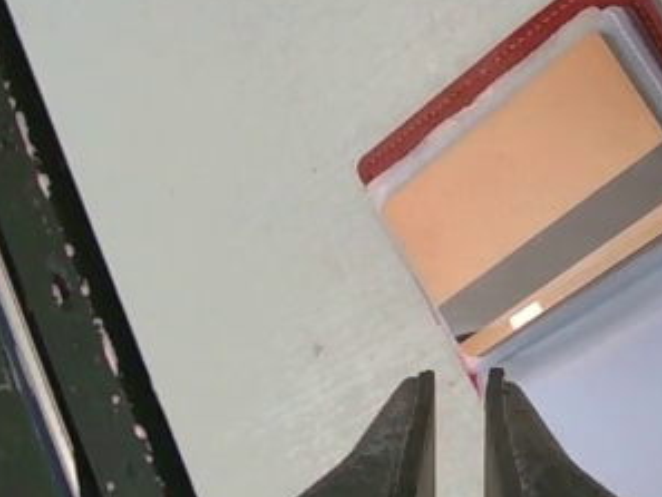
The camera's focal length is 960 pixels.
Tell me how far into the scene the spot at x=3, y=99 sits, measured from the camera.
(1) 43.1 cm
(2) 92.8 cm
(1)
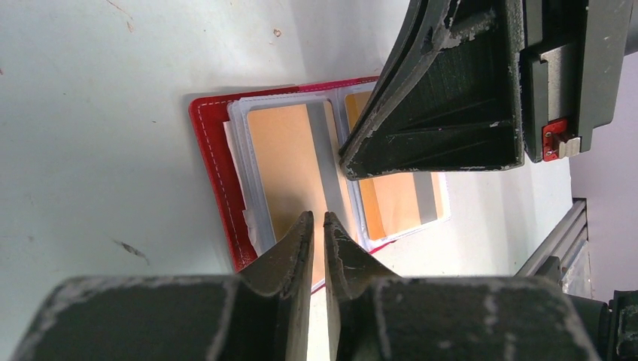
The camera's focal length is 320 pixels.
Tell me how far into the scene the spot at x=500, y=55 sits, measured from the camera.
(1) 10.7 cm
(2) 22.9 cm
(1)
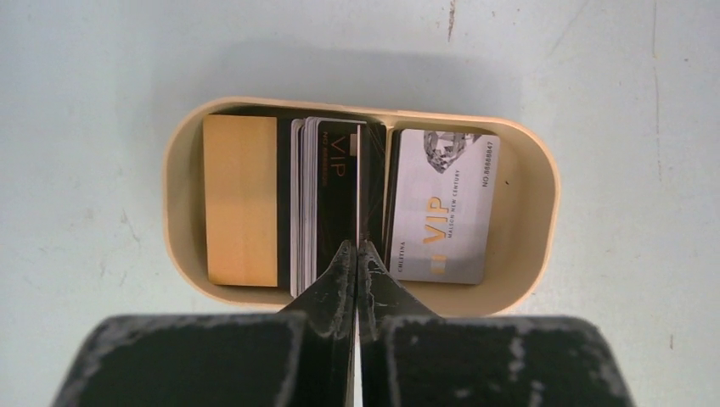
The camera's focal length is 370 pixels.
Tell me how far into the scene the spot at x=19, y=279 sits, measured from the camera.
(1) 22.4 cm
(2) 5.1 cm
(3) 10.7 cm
(1)
